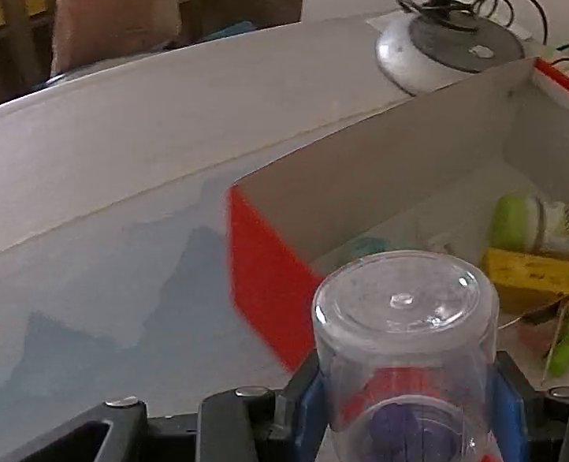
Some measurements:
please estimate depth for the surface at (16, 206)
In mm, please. 424 mm
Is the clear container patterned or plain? It is plain and see-through, with a small round mark in the middle of its end.
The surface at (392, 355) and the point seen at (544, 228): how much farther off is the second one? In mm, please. 268 mm
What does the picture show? A black gripper holds a clear plastic container in front of an open red box of small items on a pale table.
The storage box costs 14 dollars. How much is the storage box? 14 dollars
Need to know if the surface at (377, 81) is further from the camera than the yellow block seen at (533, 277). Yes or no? Yes
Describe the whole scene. A clear plastic container is held between dark gripper fingers at the bottom of the view. Behind it, an open box with a red outside and pale inside holds yellow and green items on a light-coloured table. A round white base with dark cables sits at the back of the table.
